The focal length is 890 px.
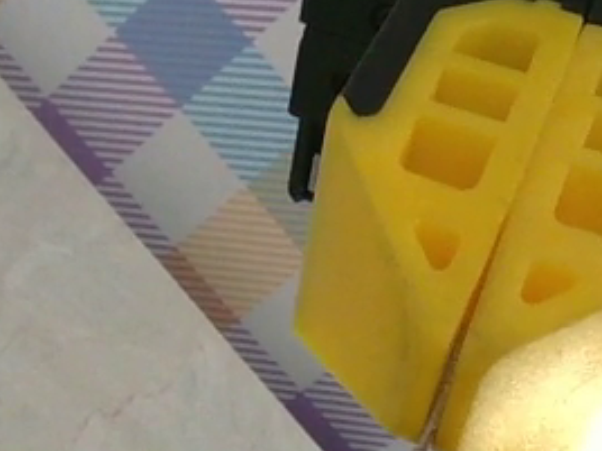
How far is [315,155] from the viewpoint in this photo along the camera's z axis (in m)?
0.181

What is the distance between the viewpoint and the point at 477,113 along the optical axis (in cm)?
11.4

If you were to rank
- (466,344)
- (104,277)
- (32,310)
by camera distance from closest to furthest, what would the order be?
(466,344) < (32,310) < (104,277)

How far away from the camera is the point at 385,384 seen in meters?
0.096

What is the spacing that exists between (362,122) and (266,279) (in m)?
0.697

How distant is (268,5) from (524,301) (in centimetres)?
68.3

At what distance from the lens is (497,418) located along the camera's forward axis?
91 millimetres

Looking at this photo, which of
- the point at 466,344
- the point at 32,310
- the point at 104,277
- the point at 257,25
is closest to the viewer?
the point at 466,344

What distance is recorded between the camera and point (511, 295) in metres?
0.090

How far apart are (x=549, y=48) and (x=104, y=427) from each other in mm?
476

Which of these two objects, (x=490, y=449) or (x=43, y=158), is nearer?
(x=490, y=449)

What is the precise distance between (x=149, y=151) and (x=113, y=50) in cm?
9.4

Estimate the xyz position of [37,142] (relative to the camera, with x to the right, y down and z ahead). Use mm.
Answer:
(-209, -66, 709)

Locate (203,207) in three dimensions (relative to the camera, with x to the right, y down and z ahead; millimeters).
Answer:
(-87, -16, 798)

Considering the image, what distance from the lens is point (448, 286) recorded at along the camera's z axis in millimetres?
90

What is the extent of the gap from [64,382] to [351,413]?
0.339 m

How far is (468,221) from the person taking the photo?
96 millimetres

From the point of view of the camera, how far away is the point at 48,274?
0.602 m

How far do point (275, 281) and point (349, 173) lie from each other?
69.9cm

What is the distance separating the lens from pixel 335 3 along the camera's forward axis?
0.157m

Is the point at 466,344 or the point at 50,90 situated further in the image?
the point at 50,90

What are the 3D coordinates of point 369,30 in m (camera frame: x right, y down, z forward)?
(0.012, -0.035, 0.157)

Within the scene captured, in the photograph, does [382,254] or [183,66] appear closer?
[382,254]
